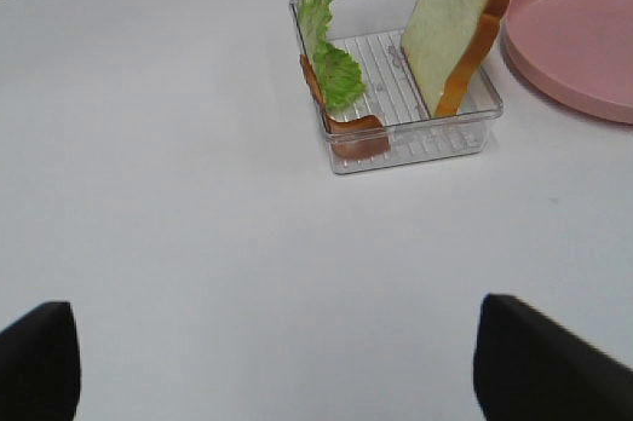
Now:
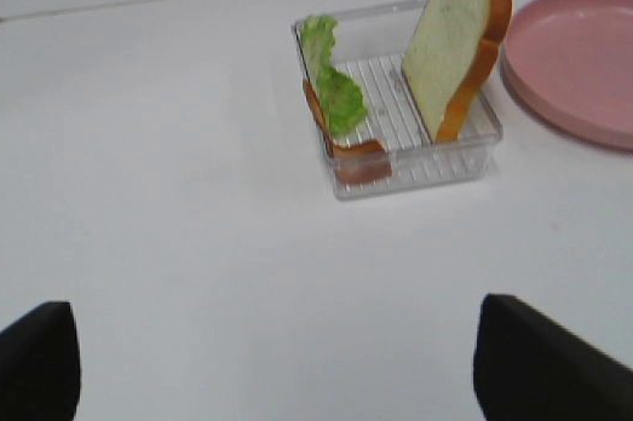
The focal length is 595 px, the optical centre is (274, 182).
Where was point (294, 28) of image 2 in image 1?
[292, 5]
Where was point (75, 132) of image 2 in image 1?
[69, 109]
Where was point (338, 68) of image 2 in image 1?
[335, 44]
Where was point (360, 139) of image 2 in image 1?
[357, 115]
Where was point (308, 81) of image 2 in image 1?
[305, 57]
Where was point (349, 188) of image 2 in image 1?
[346, 163]
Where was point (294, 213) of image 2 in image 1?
[291, 190]
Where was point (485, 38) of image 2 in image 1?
[486, 13]
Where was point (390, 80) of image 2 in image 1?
[389, 56]
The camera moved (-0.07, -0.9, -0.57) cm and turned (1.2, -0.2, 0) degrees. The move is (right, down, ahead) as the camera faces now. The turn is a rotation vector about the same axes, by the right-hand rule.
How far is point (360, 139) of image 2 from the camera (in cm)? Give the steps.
In image 1: (357, 115)
Lens distortion: small
With the camera's turn undone = (357, 115) rotated by (-1.2, 0.2, 0) degrees = (359, 128)
Shift in y = 128 − 139 = -11 px
Pixels from centre = 128 − 182 = -54 px
Depth = (focal length × move down − pixels from centre × move ahead) / shift = (595 × (-0.9) − (-54) × (-0.57)) / (-11) = (-535.5 − 30.78) / (-11) = -566.28 / (-11) = 51.5 cm
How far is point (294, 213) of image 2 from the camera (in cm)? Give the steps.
In image 1: (291, 190)
Lens distortion: small
With the camera's turn undone = (291, 190) rotated by (-1.2, 0.2, 0) degrees = (293, 202)
Shift in y = 202 − 213 = -11 px
Pixels from centre = 202 − 182 = 20 px
Depth = (focal length × move down − pixels from centre × move ahead) / shift = (595 × (-0.9) − 20 × (-0.57)) / (-11) = (-535.5 − (-11.4)) / (-11) = -524.1 / (-11) = 47.6 cm
